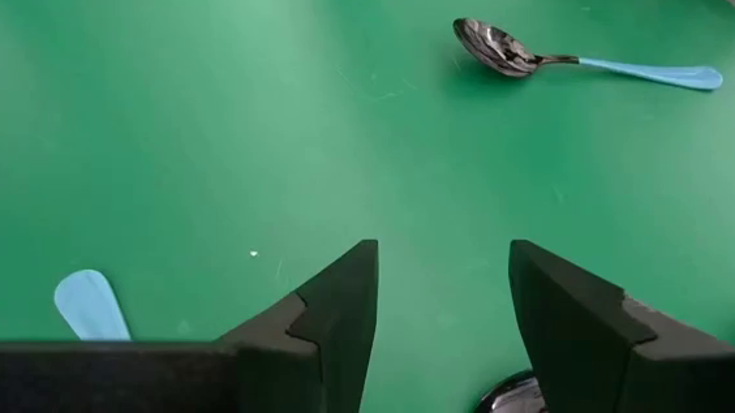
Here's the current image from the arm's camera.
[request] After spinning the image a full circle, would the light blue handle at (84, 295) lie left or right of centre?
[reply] Left.
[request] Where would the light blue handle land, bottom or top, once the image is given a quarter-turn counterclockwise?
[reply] Bottom.
